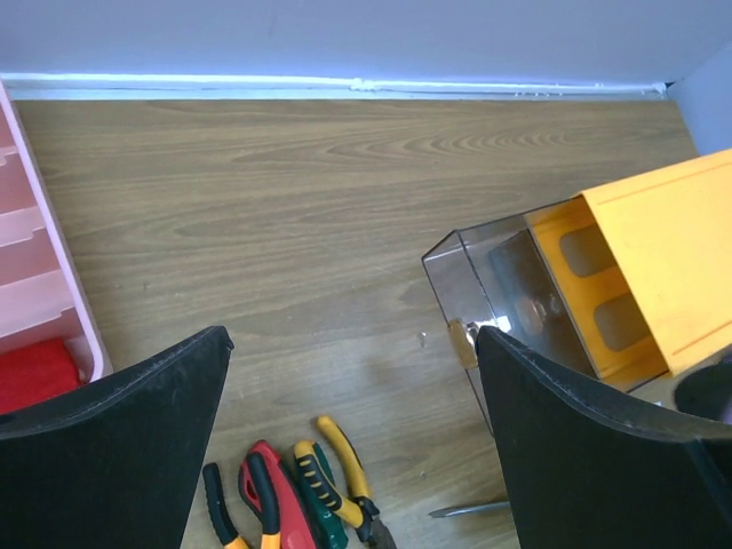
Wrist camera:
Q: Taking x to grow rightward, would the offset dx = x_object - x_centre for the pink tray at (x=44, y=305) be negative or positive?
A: Negative
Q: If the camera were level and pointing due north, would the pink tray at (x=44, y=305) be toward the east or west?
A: West
